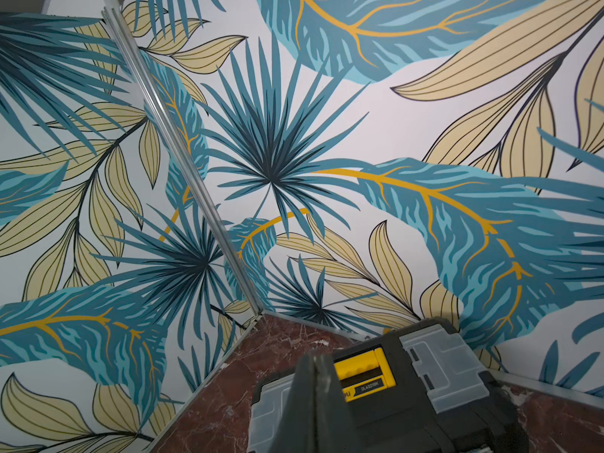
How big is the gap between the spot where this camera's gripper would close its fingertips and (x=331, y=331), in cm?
73.9

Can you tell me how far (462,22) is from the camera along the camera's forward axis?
0.33 metres

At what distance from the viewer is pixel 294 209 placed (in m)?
0.67

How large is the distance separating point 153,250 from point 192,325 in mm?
260

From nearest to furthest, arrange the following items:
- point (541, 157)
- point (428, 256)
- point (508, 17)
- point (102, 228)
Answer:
point (508, 17) → point (541, 157) → point (428, 256) → point (102, 228)

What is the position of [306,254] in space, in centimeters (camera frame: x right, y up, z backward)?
(1.5, -7.4, -72.3)

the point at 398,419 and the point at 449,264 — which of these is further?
the point at 449,264

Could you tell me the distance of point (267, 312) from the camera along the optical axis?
97.6 cm

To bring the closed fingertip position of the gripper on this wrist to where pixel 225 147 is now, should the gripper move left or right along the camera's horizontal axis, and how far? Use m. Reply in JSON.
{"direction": "left", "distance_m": 0.211}

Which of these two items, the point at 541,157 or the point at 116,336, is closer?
the point at 541,157

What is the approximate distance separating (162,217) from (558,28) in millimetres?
879

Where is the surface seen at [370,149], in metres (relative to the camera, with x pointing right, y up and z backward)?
(0.132, 0.139, -0.482)

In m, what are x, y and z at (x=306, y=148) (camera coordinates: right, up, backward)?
(0.011, 0.161, -0.560)

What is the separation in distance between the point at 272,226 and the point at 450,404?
546 mm

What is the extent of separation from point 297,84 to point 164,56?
1.306 feet

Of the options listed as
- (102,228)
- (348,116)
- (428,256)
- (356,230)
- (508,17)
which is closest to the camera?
(508,17)

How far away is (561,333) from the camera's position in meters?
0.44

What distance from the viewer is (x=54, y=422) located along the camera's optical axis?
1.942ft

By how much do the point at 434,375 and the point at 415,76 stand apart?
441mm

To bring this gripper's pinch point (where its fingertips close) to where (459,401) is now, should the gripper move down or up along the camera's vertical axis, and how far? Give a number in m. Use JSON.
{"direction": "down", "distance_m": 0.183}

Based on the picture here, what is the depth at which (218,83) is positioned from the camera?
0.61 metres

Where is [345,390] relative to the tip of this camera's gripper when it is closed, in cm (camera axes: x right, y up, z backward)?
(6.9, -20.7, -33.1)

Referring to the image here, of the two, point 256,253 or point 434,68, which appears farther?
point 256,253

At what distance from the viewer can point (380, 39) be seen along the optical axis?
0.39m

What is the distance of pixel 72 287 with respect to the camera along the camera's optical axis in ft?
2.00

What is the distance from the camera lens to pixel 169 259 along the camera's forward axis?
0.78 metres

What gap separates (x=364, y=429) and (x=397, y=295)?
30.3 centimetres
